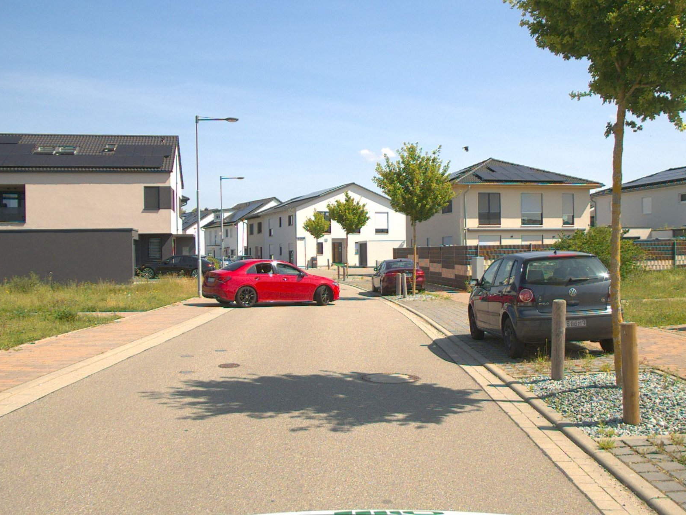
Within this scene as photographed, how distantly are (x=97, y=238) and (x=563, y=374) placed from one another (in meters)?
36.2

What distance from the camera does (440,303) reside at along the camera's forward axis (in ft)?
71.8

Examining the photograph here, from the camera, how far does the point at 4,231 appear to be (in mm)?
39253

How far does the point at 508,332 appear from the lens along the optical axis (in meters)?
10.2

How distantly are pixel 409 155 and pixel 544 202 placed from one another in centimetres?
2466

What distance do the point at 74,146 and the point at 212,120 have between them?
76.6ft

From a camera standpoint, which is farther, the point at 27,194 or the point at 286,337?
the point at 27,194

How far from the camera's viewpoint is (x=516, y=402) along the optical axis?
7.16 meters

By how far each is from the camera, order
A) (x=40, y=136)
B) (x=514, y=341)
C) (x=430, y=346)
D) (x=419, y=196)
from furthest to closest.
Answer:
(x=40, y=136) > (x=419, y=196) > (x=430, y=346) > (x=514, y=341)

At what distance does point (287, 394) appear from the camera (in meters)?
7.58

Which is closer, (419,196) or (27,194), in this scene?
(419,196)

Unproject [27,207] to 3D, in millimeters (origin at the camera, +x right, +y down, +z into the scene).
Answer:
(-18916, -2882, 41782)

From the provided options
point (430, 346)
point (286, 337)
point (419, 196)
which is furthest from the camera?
point (419, 196)

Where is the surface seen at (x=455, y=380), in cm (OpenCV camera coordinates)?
(137, 141, 837)

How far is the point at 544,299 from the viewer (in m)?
9.54

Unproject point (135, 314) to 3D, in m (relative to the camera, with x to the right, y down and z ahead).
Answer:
(-5.23, 1.37, 17.53)

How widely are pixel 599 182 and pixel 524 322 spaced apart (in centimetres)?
4203

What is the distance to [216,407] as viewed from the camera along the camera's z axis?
22.8ft

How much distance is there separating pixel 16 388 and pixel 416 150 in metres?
20.4

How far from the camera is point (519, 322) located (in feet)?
31.8

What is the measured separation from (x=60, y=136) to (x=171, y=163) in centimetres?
866

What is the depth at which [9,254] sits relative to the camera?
129 feet
